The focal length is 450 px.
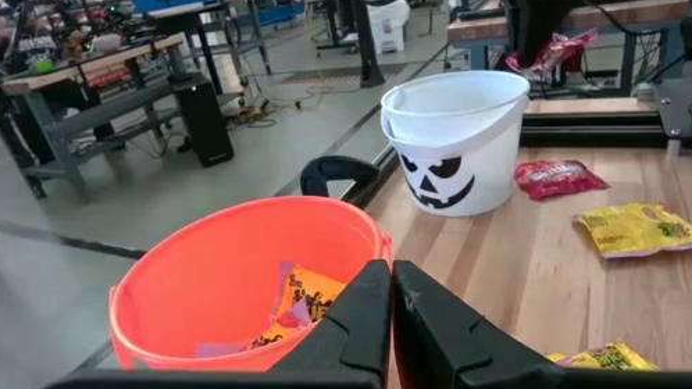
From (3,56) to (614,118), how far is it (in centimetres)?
375.5

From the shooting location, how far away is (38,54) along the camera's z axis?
3.085m

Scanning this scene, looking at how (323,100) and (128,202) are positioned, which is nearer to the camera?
(128,202)

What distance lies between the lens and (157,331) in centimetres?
25.5

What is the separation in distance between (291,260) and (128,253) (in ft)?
7.535

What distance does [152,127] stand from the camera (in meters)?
3.596

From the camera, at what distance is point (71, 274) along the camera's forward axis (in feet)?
7.304

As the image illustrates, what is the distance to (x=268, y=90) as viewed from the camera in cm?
476.7

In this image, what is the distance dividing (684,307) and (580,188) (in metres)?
0.181

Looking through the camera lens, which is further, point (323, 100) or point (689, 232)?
point (323, 100)

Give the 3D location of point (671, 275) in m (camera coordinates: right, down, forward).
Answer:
(0.246, 0.062, 0.332)

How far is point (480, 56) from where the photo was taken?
158.9 cm

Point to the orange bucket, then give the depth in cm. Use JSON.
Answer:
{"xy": [238, 278], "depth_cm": 31.3}

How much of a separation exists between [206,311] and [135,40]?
3851 millimetres

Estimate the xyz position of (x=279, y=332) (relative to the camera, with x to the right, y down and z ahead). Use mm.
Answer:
(-41, 85, 275)

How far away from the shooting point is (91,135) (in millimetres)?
3550

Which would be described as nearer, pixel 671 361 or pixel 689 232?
pixel 671 361

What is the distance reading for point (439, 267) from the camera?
395mm
